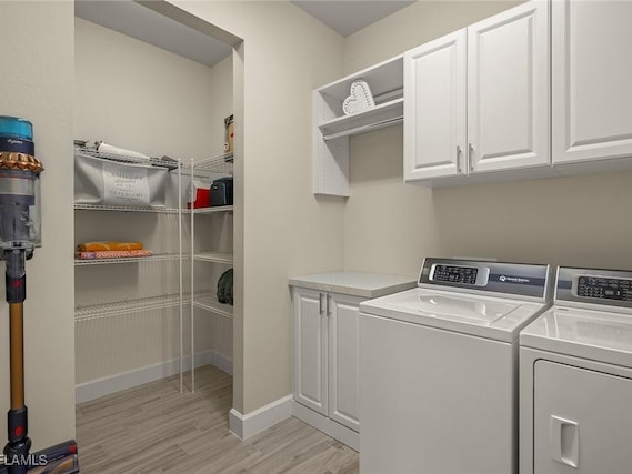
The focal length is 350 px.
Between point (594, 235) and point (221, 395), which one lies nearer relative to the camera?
point (594, 235)

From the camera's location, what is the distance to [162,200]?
102 inches

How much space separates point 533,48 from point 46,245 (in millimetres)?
2116

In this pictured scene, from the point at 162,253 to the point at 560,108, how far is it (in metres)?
2.78

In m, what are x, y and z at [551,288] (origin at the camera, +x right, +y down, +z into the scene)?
(1.07, 0.23, 1.54)

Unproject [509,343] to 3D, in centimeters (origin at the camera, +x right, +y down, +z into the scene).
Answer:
(65, 36, 116)

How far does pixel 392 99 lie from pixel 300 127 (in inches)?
25.9

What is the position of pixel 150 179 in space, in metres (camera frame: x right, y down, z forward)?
(-1.17, -0.41, 2.50)

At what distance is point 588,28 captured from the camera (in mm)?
1327

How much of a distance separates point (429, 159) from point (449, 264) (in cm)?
58

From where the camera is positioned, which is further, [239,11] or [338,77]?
[338,77]

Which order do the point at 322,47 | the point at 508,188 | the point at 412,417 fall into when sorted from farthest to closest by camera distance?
the point at 322,47 > the point at 508,188 > the point at 412,417

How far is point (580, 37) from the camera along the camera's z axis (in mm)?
1344

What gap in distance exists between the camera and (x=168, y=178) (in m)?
2.72

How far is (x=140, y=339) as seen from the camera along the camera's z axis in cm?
281

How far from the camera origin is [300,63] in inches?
93.4

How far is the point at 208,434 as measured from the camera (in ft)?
6.89

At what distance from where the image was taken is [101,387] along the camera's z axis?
8.53ft

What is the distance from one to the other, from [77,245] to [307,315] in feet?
5.40

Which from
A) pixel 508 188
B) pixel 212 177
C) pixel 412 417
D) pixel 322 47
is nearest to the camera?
pixel 412 417

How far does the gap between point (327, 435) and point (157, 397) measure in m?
1.32

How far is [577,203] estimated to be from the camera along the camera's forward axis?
5.46 feet

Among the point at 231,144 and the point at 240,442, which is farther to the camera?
the point at 231,144
